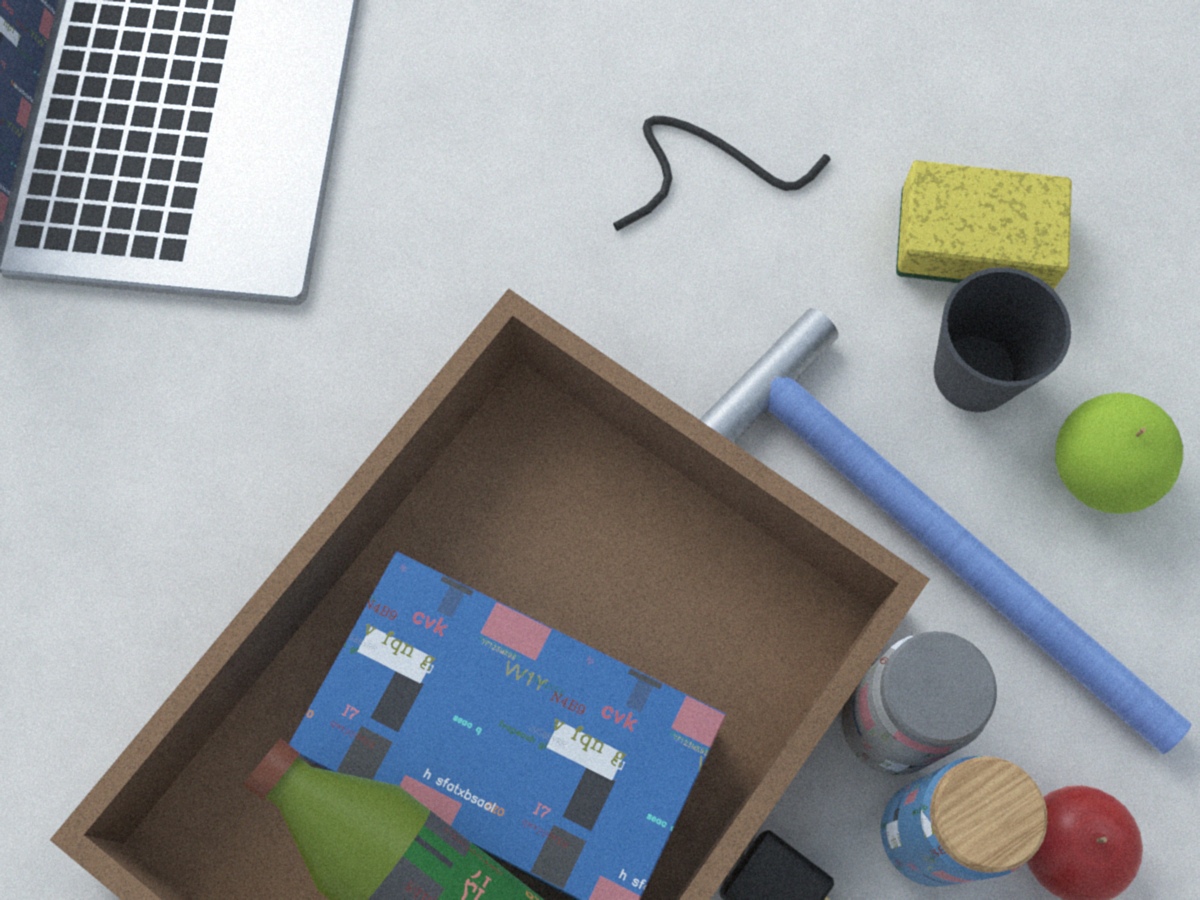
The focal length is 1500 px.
Please determine how far apart the cup at 999,338 and the sponge at 982,222 are. In m, please.
0.075 metres
What's the depth to the cup at 999,338? In m, please.
0.958 metres
Checking: how far is the spot at pixel 563,842 from the jar at 919,703? In m, please.
0.203 metres
The sponge at 982,222 vs the jar at 919,703: is the first one nearer the camera?
No
Which one's further back, the spot at pixel 692,887 or the spot at pixel 153,131?
The spot at pixel 153,131
For this image, determine the depth of the spot at pixel 563,842. In m, please.
0.802 metres
For the log: distance between the spot at pixel 245,291 and the spot at pixel 153,131? In m, please.
0.136 metres
The spot at pixel 114,661 to the spot at pixel 692,887, how far? In m, please.
0.374 metres
